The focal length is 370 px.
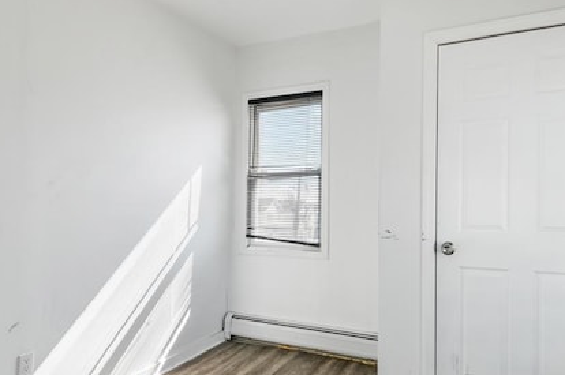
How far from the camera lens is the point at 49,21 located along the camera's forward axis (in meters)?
2.18

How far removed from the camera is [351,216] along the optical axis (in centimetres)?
303

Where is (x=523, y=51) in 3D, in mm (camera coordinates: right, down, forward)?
(1316, -742, 1938)

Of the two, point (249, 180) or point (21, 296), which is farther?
point (249, 180)

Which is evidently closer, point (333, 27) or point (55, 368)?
point (55, 368)

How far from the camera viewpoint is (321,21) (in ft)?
9.95

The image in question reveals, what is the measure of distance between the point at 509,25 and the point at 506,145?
0.66 meters

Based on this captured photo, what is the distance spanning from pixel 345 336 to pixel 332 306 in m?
0.26

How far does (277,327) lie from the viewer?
128 inches

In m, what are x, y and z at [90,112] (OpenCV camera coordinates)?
(-1.15, -0.45, 2.37)

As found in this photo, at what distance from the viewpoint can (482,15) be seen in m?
2.03

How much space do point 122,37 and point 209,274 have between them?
1.95 meters

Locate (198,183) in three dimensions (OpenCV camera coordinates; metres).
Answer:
(-0.69, -0.03, 3.20)

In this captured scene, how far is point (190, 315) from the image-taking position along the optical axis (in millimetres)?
3088

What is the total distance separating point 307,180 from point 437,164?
1322 millimetres

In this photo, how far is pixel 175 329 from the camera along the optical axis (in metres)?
2.94

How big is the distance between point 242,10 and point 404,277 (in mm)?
2291

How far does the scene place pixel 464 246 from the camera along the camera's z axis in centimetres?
204

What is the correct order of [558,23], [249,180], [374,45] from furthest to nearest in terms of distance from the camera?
[249,180] → [374,45] → [558,23]

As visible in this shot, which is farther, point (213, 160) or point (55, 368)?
point (213, 160)

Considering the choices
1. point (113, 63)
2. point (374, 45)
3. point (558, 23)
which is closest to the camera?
point (558, 23)

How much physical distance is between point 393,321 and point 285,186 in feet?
5.16

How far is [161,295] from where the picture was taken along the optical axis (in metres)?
2.80
